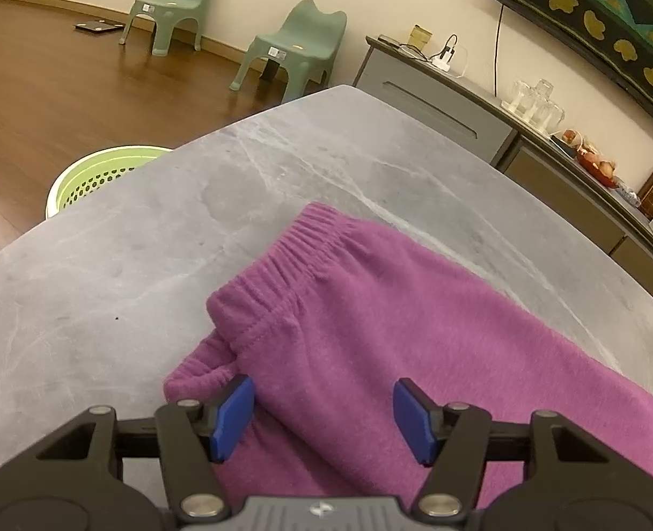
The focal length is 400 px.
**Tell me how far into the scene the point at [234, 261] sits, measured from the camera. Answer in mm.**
From the viewpoint of this photo, the point at [234, 261] is 228 millimetres away.

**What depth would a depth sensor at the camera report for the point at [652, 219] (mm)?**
The depth of the point at [652, 219] is 1393 millimetres.

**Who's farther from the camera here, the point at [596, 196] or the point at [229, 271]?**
Of the pair the point at [596, 196] and the point at [229, 271], the one farther out is the point at [596, 196].

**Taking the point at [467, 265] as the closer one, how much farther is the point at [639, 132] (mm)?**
Relative to the point at [467, 265], the point at [639, 132] is further back by 984 millimetres.

